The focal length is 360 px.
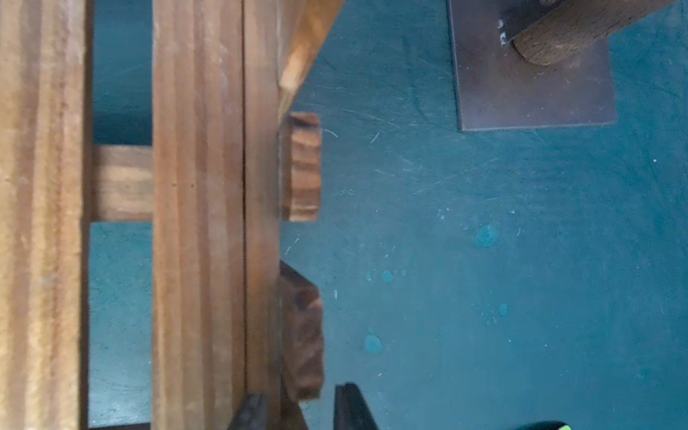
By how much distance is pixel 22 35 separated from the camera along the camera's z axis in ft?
0.240

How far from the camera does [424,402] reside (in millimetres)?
276

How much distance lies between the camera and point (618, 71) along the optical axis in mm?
339

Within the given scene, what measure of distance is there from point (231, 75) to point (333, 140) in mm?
169

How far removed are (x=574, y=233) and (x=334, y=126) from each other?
0.210 m

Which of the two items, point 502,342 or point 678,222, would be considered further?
point 678,222

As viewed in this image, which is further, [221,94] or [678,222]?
[678,222]

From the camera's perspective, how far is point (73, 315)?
7.4 centimetres

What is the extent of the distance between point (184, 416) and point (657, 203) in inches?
15.80

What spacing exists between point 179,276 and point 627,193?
0.372 meters

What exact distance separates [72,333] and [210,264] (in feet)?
0.115

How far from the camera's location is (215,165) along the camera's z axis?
8.6 cm

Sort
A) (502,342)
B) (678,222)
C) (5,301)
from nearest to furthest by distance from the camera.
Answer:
(5,301) → (502,342) → (678,222)

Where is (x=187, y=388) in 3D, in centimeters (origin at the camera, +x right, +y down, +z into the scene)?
(-3.7, 3.8, 8.0)

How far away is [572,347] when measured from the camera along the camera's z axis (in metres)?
0.320

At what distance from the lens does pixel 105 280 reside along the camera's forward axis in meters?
0.203

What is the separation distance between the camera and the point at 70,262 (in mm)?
75

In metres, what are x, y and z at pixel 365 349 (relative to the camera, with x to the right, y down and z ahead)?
(0.013, 0.088, 0.262)

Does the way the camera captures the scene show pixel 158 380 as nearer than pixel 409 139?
Yes

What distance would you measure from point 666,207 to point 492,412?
0.220 m

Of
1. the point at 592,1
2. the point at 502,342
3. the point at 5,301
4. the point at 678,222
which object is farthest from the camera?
the point at 678,222

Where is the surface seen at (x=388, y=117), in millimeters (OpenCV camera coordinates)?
(30, -66, 270)

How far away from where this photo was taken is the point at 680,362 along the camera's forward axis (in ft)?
1.167
